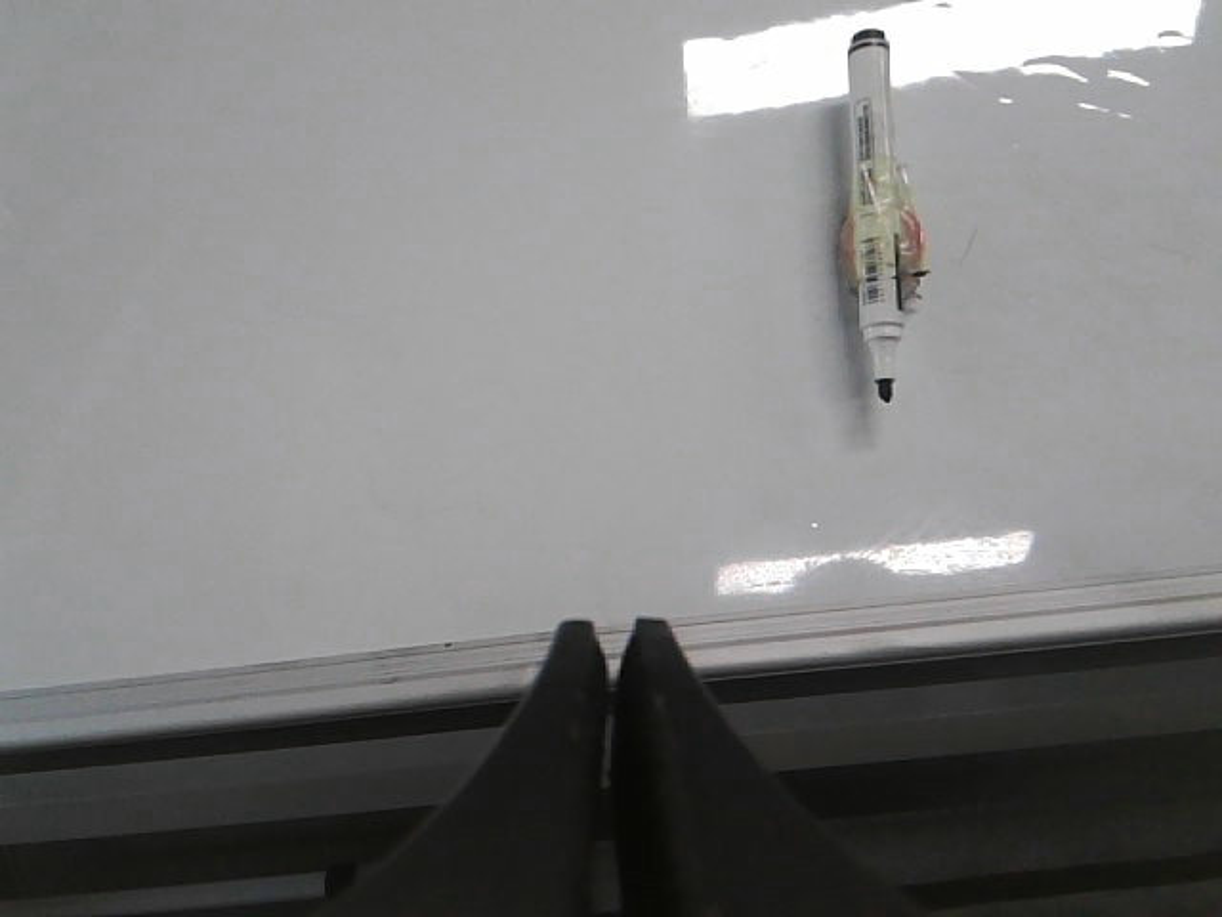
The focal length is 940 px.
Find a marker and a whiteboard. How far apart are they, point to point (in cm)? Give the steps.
Marker: pixel (888, 239), depth ≈ 32.8 cm
Whiteboard: pixel (426, 319), depth ≈ 35.6 cm
Difference in the image plane ≈ 16.8 cm
Depth difference = 35.6 - 32.8 = 2.8 cm
Straight-line distance = √(difference in the image plane² + depth difference²) = √(16.8² + 2.8²) = 17.0 cm
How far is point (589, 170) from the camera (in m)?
0.367
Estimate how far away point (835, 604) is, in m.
0.328
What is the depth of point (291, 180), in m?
0.371
